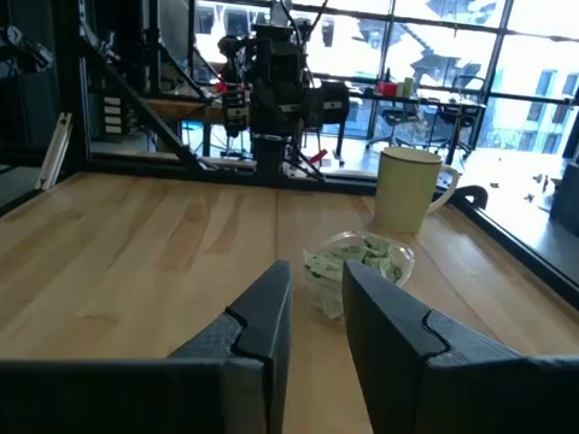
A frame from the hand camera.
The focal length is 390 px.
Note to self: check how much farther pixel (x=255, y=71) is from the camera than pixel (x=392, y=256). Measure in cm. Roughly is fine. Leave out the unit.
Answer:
18
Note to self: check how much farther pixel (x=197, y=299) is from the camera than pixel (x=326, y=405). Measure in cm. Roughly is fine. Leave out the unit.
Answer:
11
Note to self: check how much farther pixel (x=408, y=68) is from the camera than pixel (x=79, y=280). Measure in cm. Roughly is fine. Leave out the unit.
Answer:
411
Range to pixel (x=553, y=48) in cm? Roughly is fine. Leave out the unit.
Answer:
437
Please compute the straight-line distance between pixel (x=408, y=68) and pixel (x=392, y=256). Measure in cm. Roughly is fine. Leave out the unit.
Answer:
463
